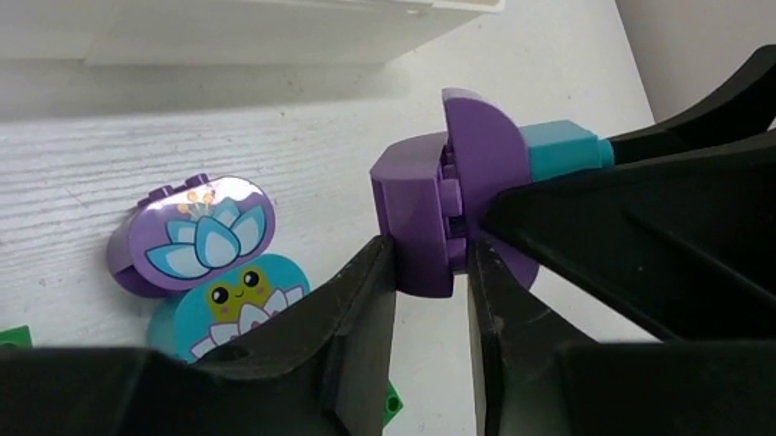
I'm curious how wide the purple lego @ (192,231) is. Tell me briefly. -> I'd say 4.2 cm.
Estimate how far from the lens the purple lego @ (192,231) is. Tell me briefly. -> The purple lego @ (192,231) sits about 22.9 cm away.
